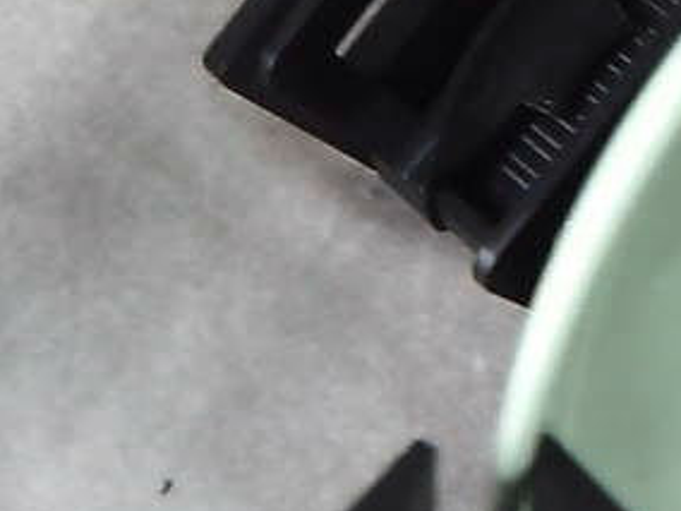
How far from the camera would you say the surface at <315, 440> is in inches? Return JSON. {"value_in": 12.1}
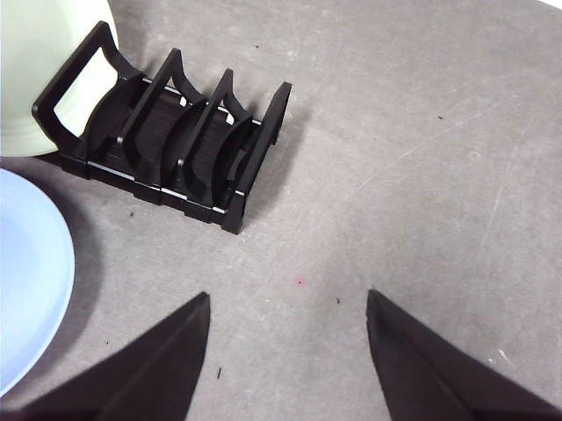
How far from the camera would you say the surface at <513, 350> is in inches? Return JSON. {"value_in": 14.2}
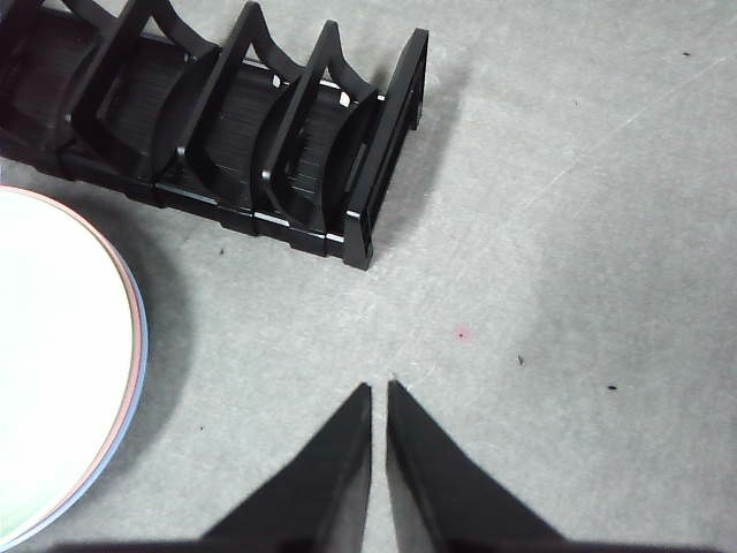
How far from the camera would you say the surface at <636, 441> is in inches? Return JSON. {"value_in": 11.5}
